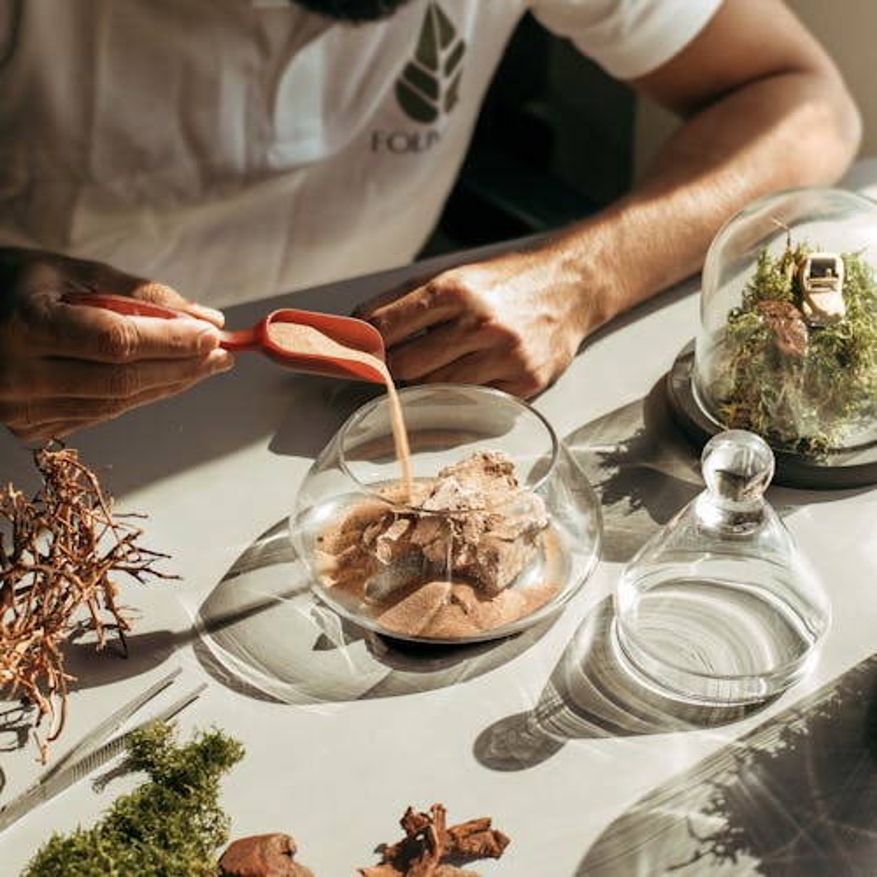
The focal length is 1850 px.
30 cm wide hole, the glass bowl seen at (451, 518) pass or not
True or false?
true
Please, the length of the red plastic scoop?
16.9 cm
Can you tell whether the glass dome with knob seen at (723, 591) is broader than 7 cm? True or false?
true
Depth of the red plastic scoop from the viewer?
95.7 cm
